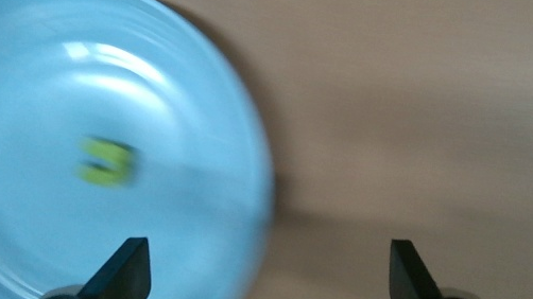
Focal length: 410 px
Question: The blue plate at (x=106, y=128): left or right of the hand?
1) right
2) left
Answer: 2)

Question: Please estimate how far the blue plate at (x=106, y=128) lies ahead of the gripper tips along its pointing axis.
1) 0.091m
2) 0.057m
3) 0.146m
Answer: 2)

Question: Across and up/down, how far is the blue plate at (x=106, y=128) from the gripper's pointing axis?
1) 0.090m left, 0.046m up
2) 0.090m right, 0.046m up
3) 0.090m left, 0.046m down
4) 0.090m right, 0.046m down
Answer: 1)

